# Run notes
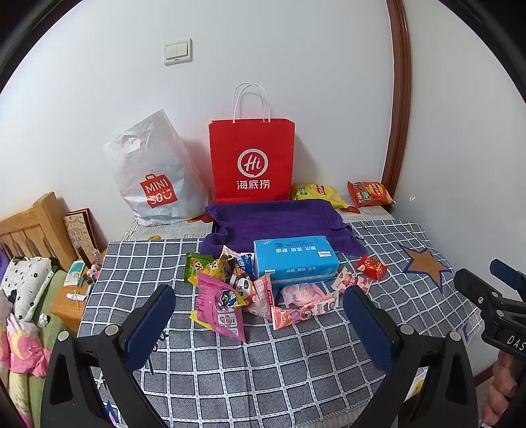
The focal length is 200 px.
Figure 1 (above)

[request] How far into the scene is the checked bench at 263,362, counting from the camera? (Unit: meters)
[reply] Approximately 0.251 m
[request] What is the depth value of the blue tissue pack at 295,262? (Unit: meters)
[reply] Approximately 0.354 m
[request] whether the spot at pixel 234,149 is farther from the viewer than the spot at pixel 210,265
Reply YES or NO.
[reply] YES
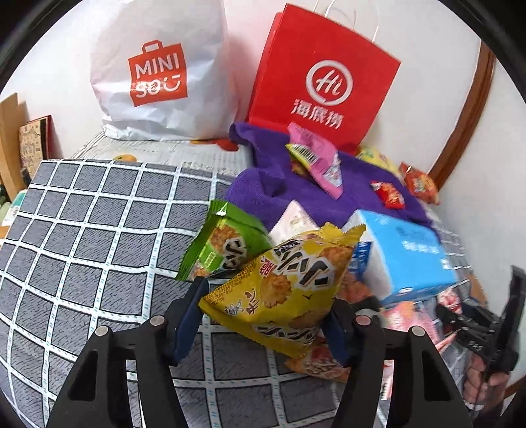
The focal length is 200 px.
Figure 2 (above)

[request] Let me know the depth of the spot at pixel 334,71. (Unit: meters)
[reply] Approximately 0.242 m
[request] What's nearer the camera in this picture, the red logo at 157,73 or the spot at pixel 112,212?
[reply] The spot at pixel 112,212
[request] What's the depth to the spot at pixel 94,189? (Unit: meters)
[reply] Approximately 0.159 m
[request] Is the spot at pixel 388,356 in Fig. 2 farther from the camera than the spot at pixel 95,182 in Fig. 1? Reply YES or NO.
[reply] NO
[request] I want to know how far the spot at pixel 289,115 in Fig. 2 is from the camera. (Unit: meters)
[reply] Approximately 0.307 m
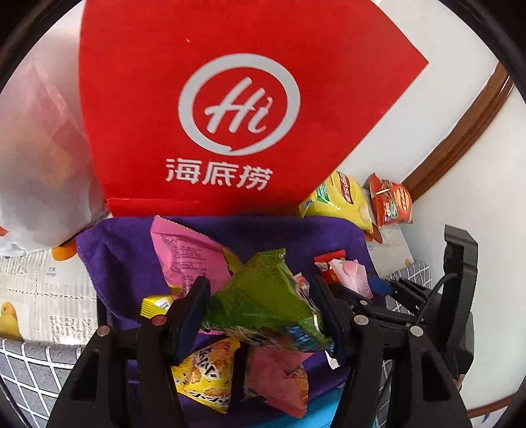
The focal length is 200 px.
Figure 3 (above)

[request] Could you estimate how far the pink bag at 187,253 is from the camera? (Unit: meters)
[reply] Approximately 0.148 m
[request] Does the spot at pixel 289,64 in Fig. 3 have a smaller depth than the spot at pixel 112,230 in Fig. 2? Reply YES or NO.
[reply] YES
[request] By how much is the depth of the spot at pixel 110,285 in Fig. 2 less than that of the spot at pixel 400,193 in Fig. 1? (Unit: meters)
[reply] 0.575 m
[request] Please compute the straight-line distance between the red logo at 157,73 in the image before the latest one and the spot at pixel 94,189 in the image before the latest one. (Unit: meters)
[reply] Approximately 0.179 m
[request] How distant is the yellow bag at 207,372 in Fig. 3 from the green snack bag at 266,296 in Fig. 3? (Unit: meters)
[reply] Approximately 0.091 m
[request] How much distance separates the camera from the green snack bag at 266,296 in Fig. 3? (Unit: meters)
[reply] Approximately 0.082 m
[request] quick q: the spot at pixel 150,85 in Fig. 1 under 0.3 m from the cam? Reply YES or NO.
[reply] NO
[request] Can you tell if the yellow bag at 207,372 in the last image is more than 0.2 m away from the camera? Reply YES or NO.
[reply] NO
